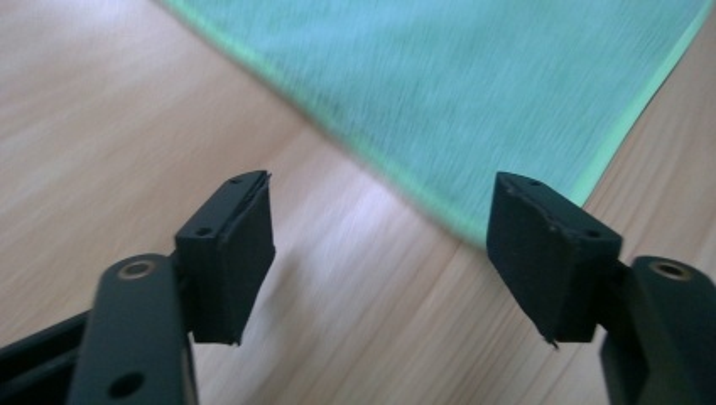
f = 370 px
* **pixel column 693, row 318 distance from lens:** 0.056 m
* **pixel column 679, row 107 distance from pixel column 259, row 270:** 0.185 m
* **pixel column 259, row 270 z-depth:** 0.089 m
